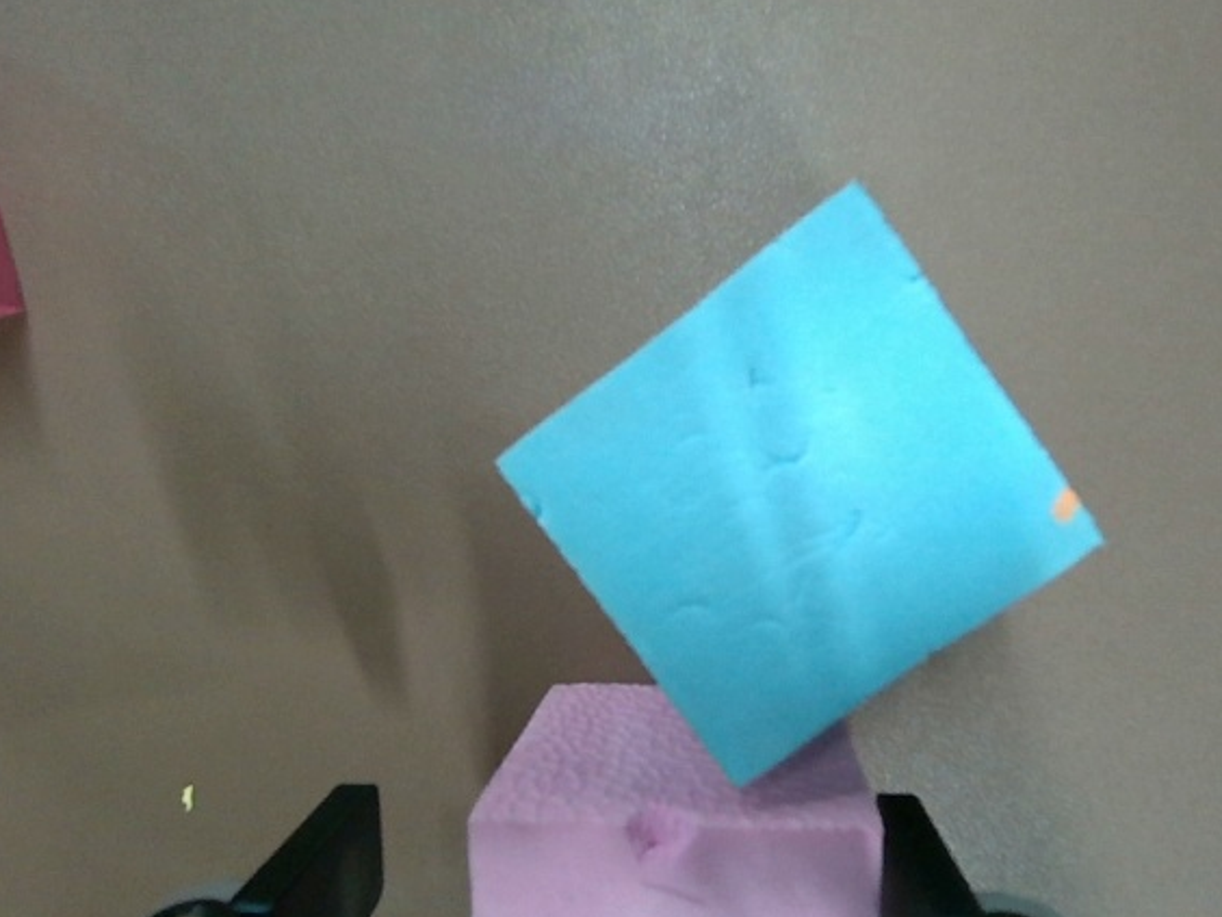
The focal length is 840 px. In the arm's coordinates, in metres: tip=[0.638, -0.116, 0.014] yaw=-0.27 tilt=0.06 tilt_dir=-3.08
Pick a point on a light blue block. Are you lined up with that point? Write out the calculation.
Light blue block: pixel (800, 493)
Where the gripper would land: (627, 836)
Offset right in the picture: about 0.031 m
Offset up in the picture: about 0.070 m
Picture right, in the arm's axes = (cos(yaw), sin(yaw)) = (cos(-0.27), sin(-0.27)) = (0.964, -0.267)
Picture up, in the arm's axes = (-sin(yaw), cos(yaw)) = (0.267, 0.964)
Move = offset right * picture right + offset up * picture up = 0.031 * (0.964, -0.267) + 0.070 * (0.267, 0.964) = (0.049, 0.059) m
Target = tip + move = (0.638, -0.116) + (0.049, 0.059) = (0.687, -0.057) m
Length of the move = sqrt(0.049^2 + 0.059^2) = 0.077 m
Lined up (within 0.02 m)? 0.077 >= 0.02, so no
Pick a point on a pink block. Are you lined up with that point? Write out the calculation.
Pink block: pixel (646, 894)
Where the gripper would land: (627, 836)
Offset right in the picture: about 0.008 m
Offset up in the picture: about 0.012 m, after correcting for the viewing angle (in raw pixels, the point is below the landing spot)
Picture right, in the arm's axes = (cos(yaw), sin(yaw)) = (cos(-0.27), sin(-0.27)) = (0.964, -0.267)
Picture up, in the arm's axes = (-sin(yaw), cos(yaw)) = (0.267, 0.964)
Move = offset right * picture right + offset up * picture up = 0.008 * (0.964, -0.267) + 0.012 * (0.267, 0.964) = (0.011, 0.009) m
Target = tip + move = (0.638, -0.116) + (0.011, 0.009) = (0.649, -0.107) m
Length of the move = sqrt(0.011^2 + 0.009^2) = 0.014 m
Lined up (within 0.02 m)? 0.014 < 0.02, so yes
